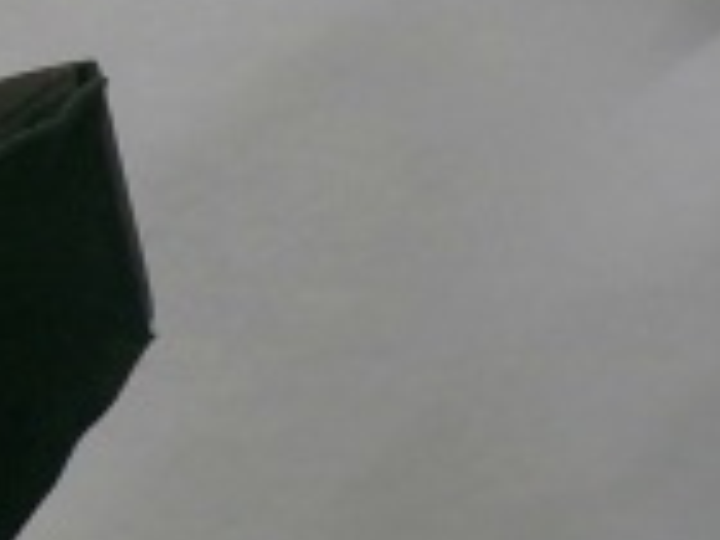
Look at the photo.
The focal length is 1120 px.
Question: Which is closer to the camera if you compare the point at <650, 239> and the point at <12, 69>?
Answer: The point at <650, 239>.

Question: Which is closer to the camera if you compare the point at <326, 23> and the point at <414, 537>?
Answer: The point at <414, 537>.

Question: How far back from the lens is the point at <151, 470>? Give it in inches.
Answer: 7.4 in.

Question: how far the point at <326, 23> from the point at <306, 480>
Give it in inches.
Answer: 3.4 in.

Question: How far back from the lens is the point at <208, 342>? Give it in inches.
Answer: 7.6 in.

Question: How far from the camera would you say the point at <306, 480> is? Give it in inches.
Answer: 7.1 in.

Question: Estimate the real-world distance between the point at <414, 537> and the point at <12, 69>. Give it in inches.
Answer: 4.5 in.

